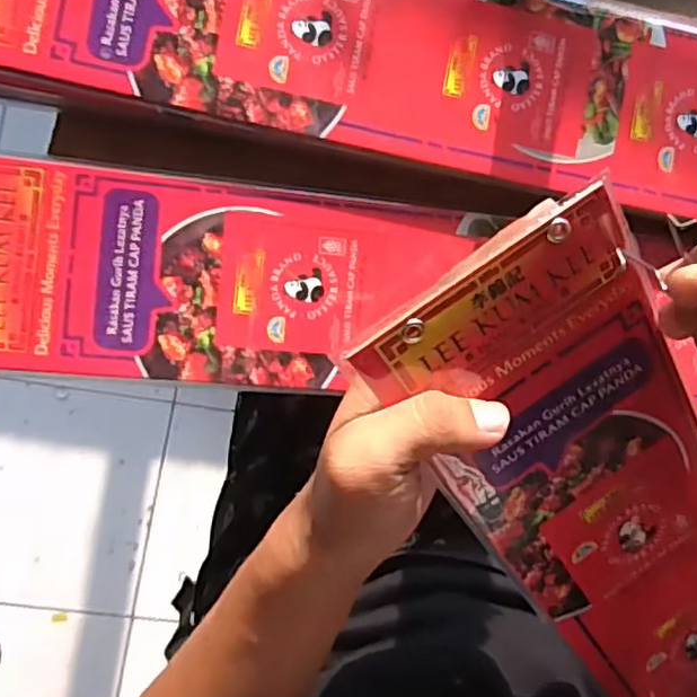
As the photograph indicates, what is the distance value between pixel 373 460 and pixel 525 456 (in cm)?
7.8

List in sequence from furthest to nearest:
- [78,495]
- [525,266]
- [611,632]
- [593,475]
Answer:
[78,495] > [611,632] > [593,475] > [525,266]

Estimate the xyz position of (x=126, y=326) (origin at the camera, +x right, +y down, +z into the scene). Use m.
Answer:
(-0.114, -0.013, 0.381)

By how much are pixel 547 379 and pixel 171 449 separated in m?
0.932

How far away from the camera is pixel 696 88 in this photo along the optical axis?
36.3 centimetres

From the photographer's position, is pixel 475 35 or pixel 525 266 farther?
pixel 475 35

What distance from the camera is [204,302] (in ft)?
1.256

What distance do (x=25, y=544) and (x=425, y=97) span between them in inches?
39.30

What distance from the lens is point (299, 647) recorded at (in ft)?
1.034

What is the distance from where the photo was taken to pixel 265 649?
0.305 metres

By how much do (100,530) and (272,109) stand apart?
91.1 centimetres

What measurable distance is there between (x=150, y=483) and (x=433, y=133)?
885mm

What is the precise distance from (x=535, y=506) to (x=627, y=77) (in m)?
0.247

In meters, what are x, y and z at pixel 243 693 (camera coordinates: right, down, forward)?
(-0.044, 0.151, 0.318)

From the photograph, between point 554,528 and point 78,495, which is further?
point 78,495

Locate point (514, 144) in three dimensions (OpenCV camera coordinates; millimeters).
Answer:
(93, -114, 365)

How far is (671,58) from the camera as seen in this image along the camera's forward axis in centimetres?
36.2

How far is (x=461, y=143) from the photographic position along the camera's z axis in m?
0.365

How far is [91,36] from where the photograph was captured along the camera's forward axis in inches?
13.92

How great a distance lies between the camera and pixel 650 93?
0.364m

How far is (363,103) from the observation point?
1.189 feet

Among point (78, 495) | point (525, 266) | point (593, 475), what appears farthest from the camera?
point (78, 495)

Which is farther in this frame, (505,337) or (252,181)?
(252,181)
